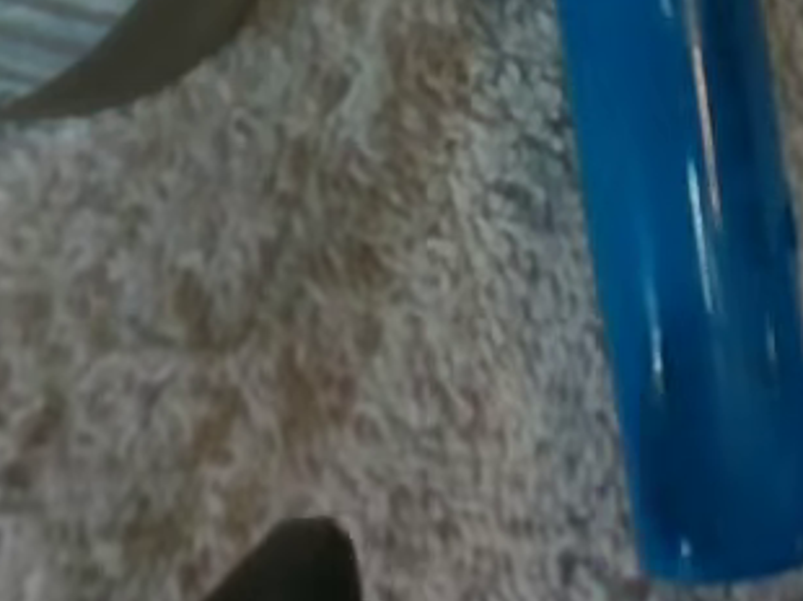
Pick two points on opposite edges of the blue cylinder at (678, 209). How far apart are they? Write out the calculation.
Physical size ≈ 1.8 cm
Opposite edges: (589, 223), (789, 192)
Apparent size = sqrt((789 - 589)^2 + (223 - 192)^2) = 202 px
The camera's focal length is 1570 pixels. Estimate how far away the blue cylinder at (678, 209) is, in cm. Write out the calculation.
Distance from the camera = focal length * physical size / apparent size = 1570 * 1.8 / 202 = 14.0 cm
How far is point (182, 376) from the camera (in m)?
0.150
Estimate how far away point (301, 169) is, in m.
0.150
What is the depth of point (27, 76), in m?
0.122
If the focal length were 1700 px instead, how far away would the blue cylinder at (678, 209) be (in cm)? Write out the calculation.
Distance from the camera = focal length * physical size / apparent size = 1700 * 1.8 / 202 = 15.1 cm
